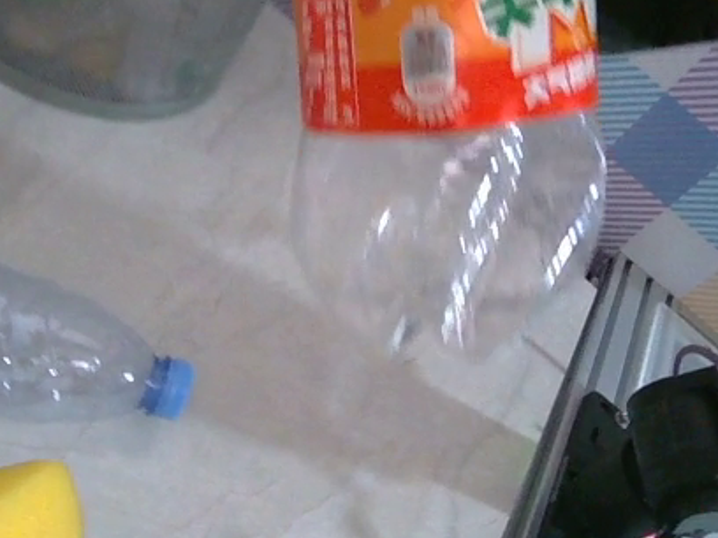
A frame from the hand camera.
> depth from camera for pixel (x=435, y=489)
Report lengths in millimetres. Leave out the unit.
458
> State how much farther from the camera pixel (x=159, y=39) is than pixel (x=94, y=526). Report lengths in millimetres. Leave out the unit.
103
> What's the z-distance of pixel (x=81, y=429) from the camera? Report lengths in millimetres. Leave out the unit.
380
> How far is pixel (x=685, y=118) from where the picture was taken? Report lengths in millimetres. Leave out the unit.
625
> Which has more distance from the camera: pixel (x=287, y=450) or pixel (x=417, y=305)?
pixel (x=287, y=450)
